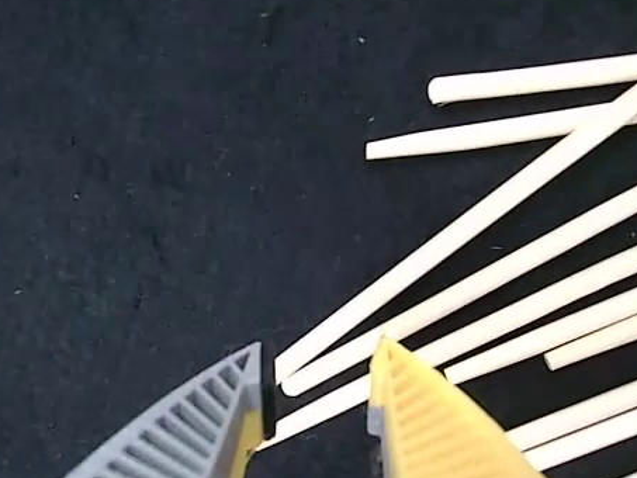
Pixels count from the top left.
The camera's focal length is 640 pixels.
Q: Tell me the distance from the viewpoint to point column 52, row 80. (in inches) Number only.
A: 6.4
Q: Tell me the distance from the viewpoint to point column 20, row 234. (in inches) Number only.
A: 6.5
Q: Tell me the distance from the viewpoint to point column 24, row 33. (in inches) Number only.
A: 6.3
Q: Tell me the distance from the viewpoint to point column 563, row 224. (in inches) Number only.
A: 6.0
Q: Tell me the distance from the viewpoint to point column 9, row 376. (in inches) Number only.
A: 6.7
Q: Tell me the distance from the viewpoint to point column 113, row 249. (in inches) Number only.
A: 6.5
